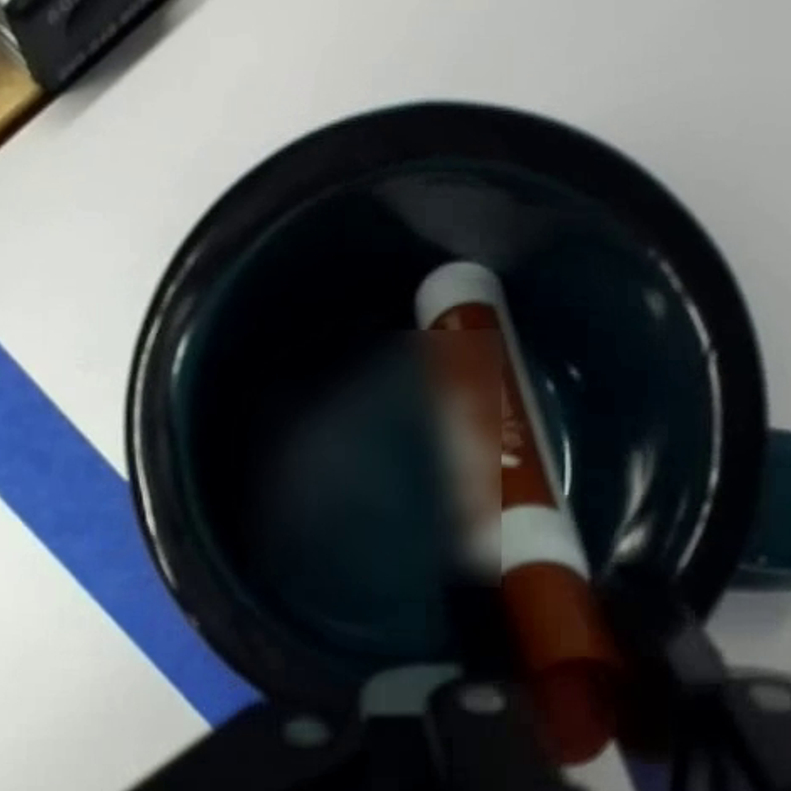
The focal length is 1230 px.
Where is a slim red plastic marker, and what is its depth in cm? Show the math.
Position in the image: (524, 536)
Edge pixels: (469, 528), (562, 498)
Size in pixels = √((562 - 469)² + (528 - 498)²) = 98 px
Physical size ≈ 1.4 cm
Distance = focal length × physical size / size in pixels = 1230 × 1.4 / 98 = 17.6 cm
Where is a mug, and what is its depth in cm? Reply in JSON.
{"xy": [276, 409], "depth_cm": 27.2}
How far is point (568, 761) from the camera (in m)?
0.154
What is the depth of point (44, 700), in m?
0.279
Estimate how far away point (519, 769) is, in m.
0.111
